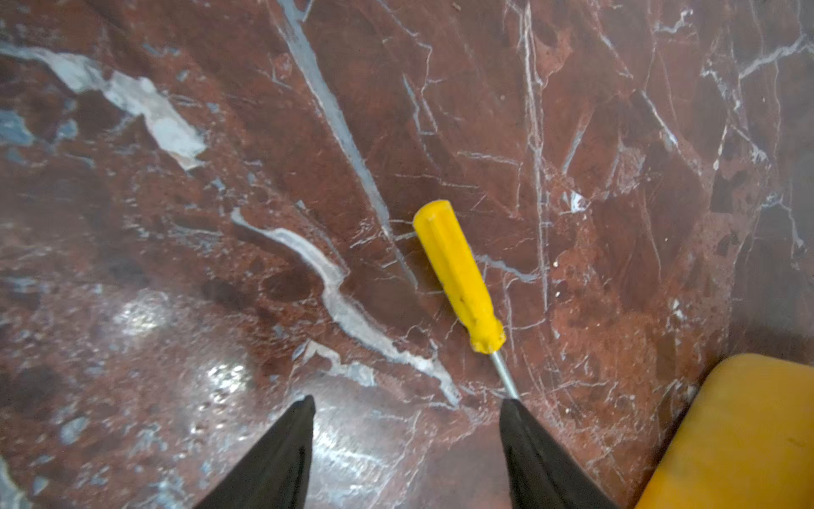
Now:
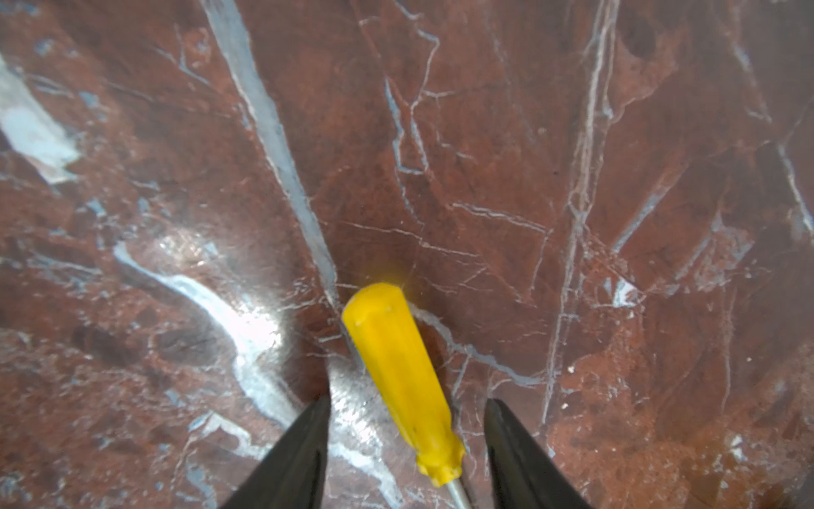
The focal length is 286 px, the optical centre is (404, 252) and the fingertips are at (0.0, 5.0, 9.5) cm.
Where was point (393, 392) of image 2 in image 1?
[455, 271]
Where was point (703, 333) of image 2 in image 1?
[633, 224]
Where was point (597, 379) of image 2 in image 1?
[574, 269]
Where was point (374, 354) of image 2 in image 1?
[441, 242]
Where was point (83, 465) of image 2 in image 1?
[210, 405]
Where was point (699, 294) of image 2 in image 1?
[623, 196]
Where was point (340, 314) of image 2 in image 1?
[394, 243]
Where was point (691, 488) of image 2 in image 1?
[657, 349]
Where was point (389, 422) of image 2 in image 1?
[440, 327]
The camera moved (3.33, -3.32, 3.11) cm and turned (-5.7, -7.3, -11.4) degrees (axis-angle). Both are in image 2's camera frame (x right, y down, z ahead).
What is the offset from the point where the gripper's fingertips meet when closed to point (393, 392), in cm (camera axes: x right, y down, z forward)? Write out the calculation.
Match in image 1: (455, 271)
Lens distortion: small
Without the rotation = (455, 271) rotated by (5.7, 7.3, 11.4) degrees = (491, 256)
Parallax in y = 256 - 392 = -136 px
Pixels from centre = 256 - 252 = 4 px
Depth = (focal length · move down - pixels from centre · move ahead) / parallax = (286 · (-3.32) - 4 · 3.11) / (-136) = (-949.52 - 12.44) / (-136) = -961.96 / (-136) = 7.1 cm
Right of the camera ≈ -0.3 cm
Down from the camera ≈ 3.2 cm
Offset = (right, down, depth) - fingertips = (-0.3, 3.2, 7.1) - (0.0, 5.0, 9.5) = (-0.3, -1.8, -2.4) cm
Would the fingertips close on that exact spot? no
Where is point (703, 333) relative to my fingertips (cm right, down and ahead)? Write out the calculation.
Match in image 1: (633, 224)
Lens distortion: small, but non-square pixels can throw off triangulation
Depth ≈ 11.7 cm
Right of the camera ≈ 12.3 cm
Down from the camera ≈ 3.1 cm
Offset = (right, down, depth) - fingertips = (12.3, 3.1, 11.7) - (0.0, 5.0, 9.5) = (12.3, -1.9, 2.2) cm
Would the fingertips close on that exact spot? no
